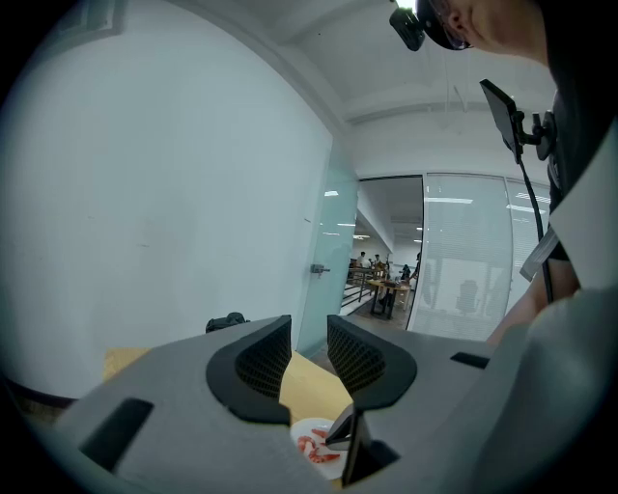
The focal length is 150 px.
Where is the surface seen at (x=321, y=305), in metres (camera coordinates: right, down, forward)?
(0.121, 0.613, 1.412)

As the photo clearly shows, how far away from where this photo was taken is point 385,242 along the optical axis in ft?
9.57

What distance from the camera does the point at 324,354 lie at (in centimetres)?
143.4

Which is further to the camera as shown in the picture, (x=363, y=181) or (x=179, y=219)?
(x=363, y=181)

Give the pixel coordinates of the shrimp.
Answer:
(318, 450)

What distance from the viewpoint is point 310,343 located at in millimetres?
1332

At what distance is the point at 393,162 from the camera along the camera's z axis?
168.7cm

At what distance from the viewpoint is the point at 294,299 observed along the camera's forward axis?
3.975 ft

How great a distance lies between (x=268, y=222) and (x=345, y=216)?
3.315 ft

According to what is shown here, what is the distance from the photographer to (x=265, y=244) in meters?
0.94

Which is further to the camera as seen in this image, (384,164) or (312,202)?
(384,164)

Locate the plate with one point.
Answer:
[307, 432]

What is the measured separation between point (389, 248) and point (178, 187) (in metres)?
3.38

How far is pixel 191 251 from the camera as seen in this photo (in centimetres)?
58.9

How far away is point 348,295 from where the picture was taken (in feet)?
9.95

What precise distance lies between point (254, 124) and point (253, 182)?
1.300 ft

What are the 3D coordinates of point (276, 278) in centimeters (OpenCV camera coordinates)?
(-23.9, 24.5, 104.2)

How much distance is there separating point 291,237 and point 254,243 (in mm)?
322

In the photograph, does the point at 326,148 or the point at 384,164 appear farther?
the point at 384,164
